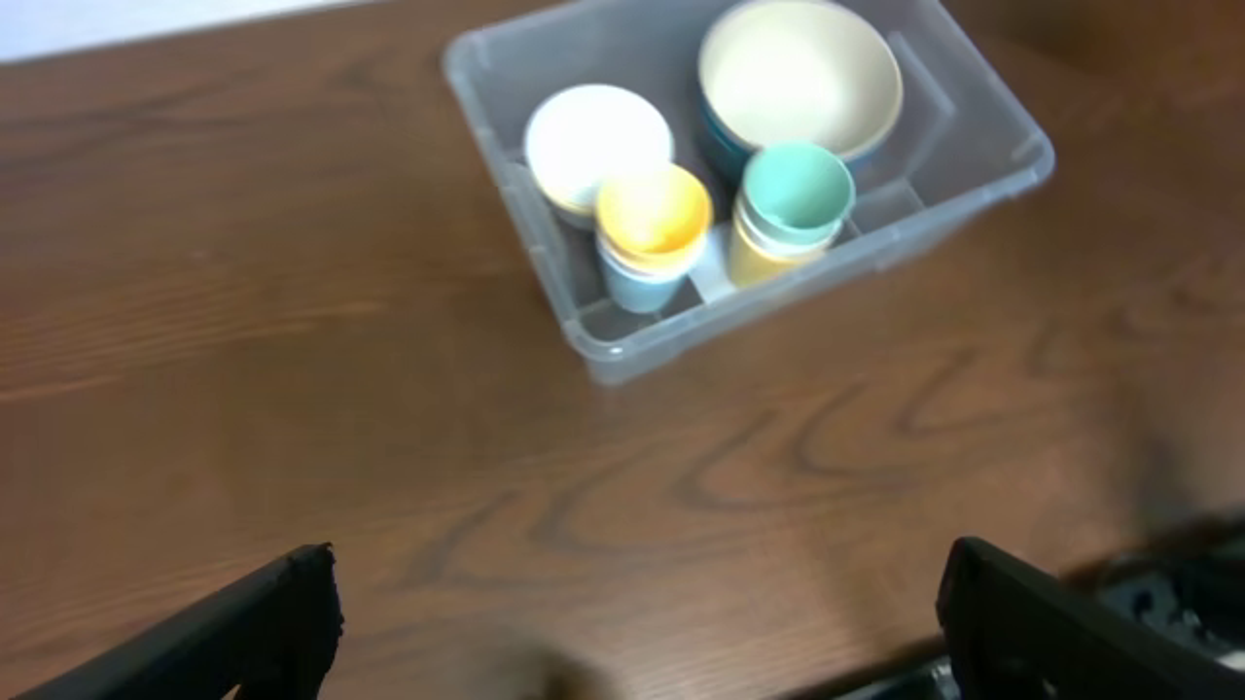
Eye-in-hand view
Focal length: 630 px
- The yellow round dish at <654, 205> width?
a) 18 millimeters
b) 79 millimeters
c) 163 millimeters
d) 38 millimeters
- b
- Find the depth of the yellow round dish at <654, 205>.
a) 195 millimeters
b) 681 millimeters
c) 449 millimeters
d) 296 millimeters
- c
